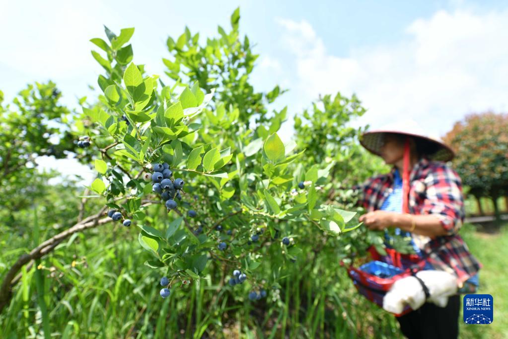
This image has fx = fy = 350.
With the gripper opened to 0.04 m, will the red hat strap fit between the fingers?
Yes.
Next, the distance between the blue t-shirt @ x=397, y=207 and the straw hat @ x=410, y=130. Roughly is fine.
As the crow flies, the blue t-shirt @ x=397, y=207 to the straw hat @ x=410, y=130 is 0.3 m.
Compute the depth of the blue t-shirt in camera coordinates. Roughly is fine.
The scene depth at the blue t-shirt is 1.5 m.
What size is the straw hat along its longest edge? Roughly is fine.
Lengthwise, the straw hat comes in at around 0.4 m.
